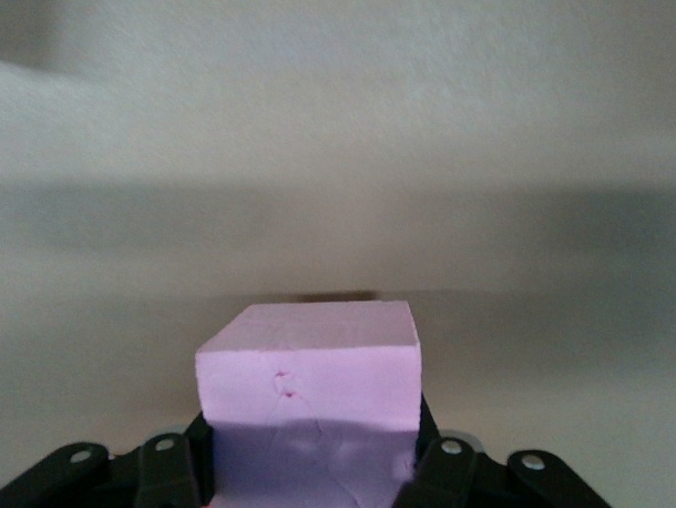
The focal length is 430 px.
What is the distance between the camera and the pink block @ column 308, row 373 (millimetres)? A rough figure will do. ~111 millimeters
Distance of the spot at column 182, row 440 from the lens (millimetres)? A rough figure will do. ~116 millimeters
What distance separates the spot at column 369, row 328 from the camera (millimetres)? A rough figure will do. ~123 millimeters
